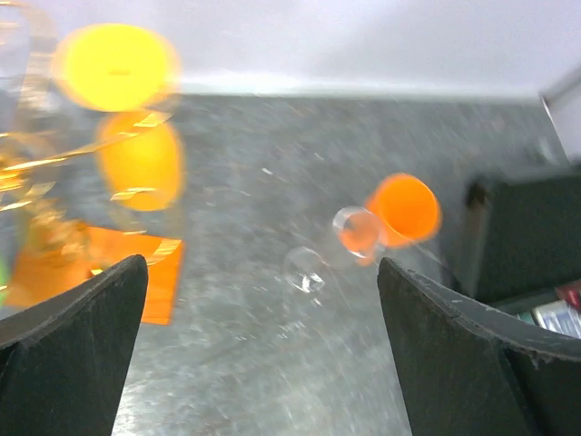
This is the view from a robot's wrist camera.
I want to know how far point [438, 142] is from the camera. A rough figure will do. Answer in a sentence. It's about 76 cm away.
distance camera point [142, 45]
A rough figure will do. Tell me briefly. Estimated at 28 cm.
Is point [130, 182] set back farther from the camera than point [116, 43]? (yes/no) yes
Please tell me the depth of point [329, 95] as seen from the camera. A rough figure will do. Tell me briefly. Looks like 74 cm.
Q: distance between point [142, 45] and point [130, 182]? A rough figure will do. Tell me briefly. Looks like 12 cm.
